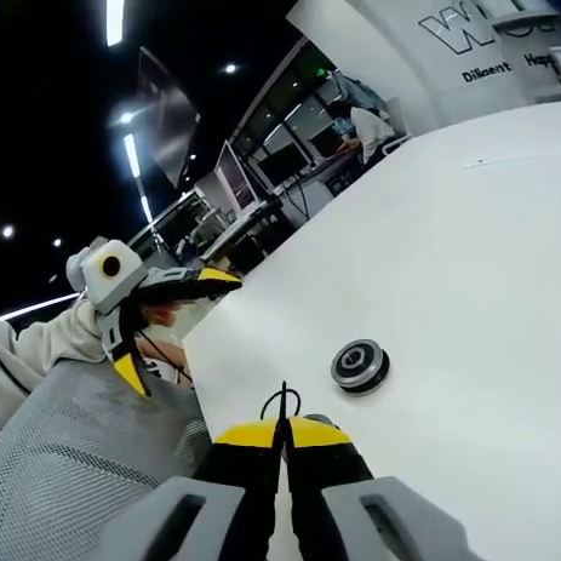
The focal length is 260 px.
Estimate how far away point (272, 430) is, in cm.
8.7
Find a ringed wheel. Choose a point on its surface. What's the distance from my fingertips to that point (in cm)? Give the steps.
Where the fingertips would meet: at (282, 415), depth ≈ 12.5 cm
Ringed wheel: at (360, 362), depth ≈ 17.1 cm
Ahead = object depth − fingertip depth = 17.1 − 12.5 = 4.6 cm
Right of the fingertips ≈ 5.7 cm
Down from the fingertips ≈ -1.6 cm
Distance = √(ahead² + right² + down²) = √(4.6² + 5.7² + (-1.6)²) = 7.5 cm
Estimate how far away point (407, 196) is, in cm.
39.9
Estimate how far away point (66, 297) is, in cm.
396.7
